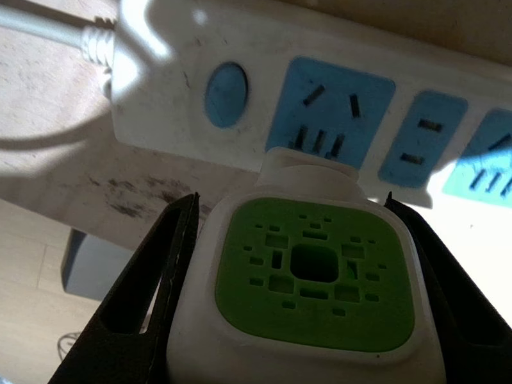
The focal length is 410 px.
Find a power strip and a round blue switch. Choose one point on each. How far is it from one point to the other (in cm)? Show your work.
Power strip: at (250, 75), depth: about 13.0 cm
Round blue switch: at (227, 86), depth: about 13.1 cm
Gap in the image plane: about 0.8 cm
Depth gap = 13.1 - 13.0 = 0.1 cm
Straight-line distance = sqrt(gap in the image plane^2 + depth gap^2) = sqrt(0.8^2 + 0.1^2) = 0.8 cm
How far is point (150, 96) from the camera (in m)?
0.134
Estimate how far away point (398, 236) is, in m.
0.097
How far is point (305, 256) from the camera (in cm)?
9.4
